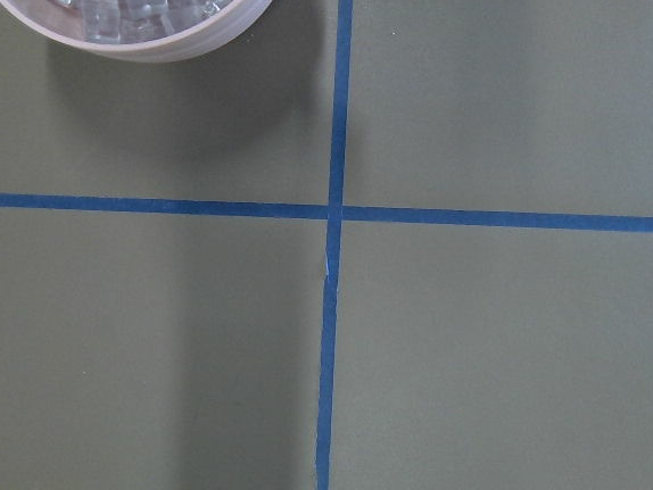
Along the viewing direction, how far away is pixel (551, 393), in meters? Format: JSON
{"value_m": 0.354}

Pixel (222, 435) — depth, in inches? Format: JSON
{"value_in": 14.7}

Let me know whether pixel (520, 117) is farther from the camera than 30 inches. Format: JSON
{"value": false}

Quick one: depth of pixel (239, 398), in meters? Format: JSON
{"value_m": 0.373}

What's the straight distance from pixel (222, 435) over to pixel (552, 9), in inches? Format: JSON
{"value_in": 14.6}

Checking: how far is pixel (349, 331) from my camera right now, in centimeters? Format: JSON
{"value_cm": 36.6}

